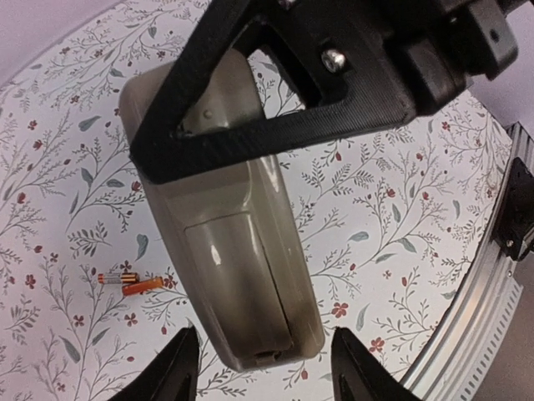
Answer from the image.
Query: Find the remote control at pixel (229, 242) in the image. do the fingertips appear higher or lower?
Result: lower
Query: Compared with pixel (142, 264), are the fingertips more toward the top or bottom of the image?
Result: bottom
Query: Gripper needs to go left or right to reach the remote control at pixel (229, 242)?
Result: left
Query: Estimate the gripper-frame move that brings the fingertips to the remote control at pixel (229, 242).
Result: 0.012 meters to the left, 0.035 meters up, 0.015 meters forward
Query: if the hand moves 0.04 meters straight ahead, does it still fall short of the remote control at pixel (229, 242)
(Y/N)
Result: N
